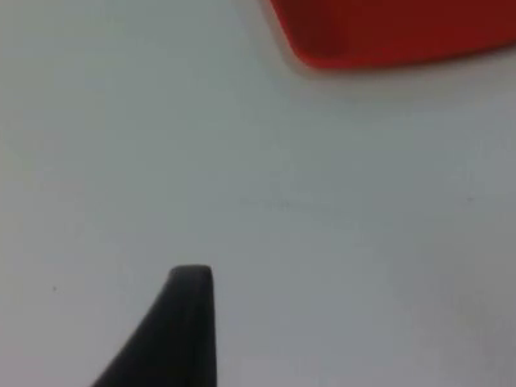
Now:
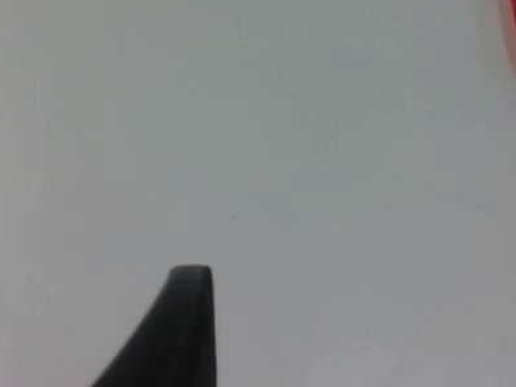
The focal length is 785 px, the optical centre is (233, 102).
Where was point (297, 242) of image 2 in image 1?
[121, 295]
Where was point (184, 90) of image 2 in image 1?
out of view
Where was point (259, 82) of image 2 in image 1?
[48, 141]
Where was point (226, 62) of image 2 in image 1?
[8, 128]
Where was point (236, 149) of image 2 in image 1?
[39, 217]
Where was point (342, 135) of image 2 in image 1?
[143, 173]
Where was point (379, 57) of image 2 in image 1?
[162, 85]
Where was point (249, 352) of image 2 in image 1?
out of view
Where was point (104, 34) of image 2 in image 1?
out of view
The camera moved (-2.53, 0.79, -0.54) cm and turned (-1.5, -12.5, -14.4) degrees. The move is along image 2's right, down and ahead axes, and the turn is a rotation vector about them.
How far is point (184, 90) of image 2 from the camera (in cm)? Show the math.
Match in image 1: out of view, so can't triangulate
Estimated depth ≈ 51.4 cm
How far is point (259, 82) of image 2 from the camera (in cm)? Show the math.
Match in image 1: (48, 141)
Lens distortion: small
With the camera's turn undone = (48, 141) rotated by (1.5, 12.5, 14.4) degrees = (220, 95)
Disparity in x = 220 − 259 = -39 px
Pixels from centre = 220 − 233 = -13 px
Depth = (focal length × move right − pixels from centre × move ahead) ÷ disparity = (785 × (-2.53) − (-13) × (-0.54)) ÷ (-39) = (-1986.05 − 7.02) ÷ (-39) = -1993.07 ÷ (-39) = 51.1 cm
